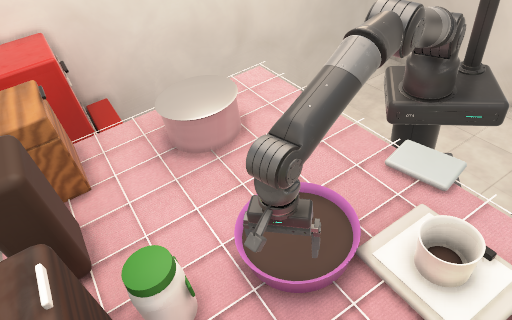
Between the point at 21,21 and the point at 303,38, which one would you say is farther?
the point at 303,38

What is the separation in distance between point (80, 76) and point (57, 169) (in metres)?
1.033

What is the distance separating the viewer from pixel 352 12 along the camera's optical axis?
2.679 meters

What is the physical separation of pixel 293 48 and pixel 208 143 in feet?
5.313

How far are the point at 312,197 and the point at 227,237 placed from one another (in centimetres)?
24.1

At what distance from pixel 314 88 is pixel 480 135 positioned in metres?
2.025

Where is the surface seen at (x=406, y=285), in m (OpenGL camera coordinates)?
(0.309, -0.258, -0.739)

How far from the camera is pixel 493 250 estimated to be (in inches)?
31.45

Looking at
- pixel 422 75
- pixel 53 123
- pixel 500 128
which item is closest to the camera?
pixel 53 123

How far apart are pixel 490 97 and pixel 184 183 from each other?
95.8 cm

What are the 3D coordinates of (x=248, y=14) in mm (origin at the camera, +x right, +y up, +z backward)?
(-46, 898, -2225)

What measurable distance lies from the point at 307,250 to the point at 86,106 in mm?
1611

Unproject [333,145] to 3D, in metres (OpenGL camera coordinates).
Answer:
(0.244, 0.046, -1.135)

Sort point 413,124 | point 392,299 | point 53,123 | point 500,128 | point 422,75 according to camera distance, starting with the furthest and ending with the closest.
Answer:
point 500,128 → point 413,124 → point 422,75 → point 53,123 → point 392,299

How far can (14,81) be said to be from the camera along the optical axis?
139.3 centimetres

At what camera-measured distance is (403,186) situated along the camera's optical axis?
3.187 feet

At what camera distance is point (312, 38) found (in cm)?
259.8

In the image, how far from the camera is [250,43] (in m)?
2.339

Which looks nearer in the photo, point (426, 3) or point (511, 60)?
point (511, 60)

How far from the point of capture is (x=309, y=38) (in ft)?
8.476

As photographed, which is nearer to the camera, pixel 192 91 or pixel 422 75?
pixel 422 75

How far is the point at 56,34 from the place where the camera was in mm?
1728

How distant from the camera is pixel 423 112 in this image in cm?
112.4
